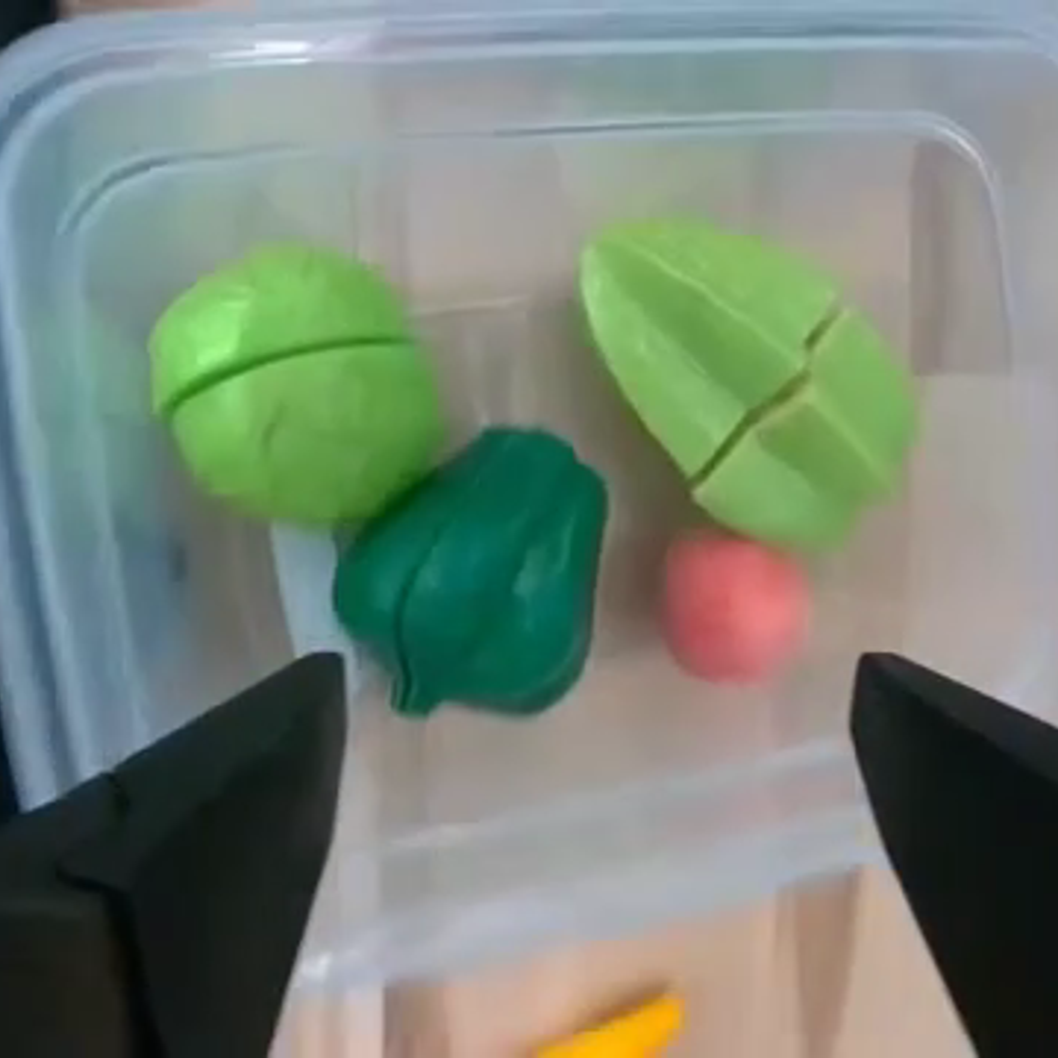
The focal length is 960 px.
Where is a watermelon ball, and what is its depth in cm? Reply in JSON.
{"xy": [739, 603], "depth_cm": 19.5}
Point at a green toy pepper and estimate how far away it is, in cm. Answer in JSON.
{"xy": [471, 568], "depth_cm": 16.7}
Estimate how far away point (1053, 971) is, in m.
0.073
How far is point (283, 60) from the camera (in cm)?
20.0
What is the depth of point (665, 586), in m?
0.206
